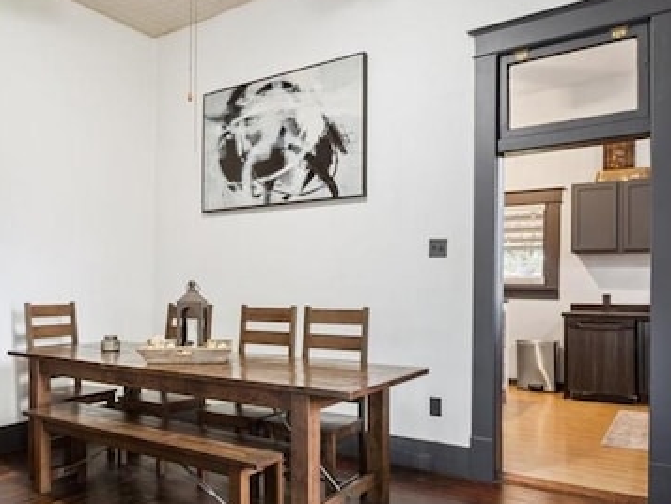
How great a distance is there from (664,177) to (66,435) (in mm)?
3426

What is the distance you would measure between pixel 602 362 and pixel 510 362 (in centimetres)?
116

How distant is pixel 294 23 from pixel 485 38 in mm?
1499

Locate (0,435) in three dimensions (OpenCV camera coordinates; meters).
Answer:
(-2.36, 1.29, 3.92)

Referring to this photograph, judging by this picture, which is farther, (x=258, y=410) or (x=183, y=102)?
(x=183, y=102)

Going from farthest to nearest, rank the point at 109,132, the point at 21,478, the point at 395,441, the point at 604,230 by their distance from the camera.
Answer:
the point at 604,230, the point at 109,132, the point at 395,441, the point at 21,478

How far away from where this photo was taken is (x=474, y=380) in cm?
383

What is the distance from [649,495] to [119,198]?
422 cm

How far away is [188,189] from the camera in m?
5.17

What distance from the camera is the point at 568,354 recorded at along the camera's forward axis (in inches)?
262

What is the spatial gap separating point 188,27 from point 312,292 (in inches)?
103

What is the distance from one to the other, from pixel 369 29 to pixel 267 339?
2265mm

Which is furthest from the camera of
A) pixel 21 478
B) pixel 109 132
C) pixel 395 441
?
pixel 109 132

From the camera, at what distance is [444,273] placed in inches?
157

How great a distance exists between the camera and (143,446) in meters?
2.75

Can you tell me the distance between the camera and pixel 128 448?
278cm

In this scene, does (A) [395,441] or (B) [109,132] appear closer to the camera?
(A) [395,441]

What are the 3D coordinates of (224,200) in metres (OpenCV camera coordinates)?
(-0.93, -0.42, 4.92)

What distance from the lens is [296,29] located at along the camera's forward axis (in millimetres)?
4669

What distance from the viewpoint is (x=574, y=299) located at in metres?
7.30

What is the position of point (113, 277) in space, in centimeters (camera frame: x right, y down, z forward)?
(-189, 22, 492)

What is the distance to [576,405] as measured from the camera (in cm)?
628
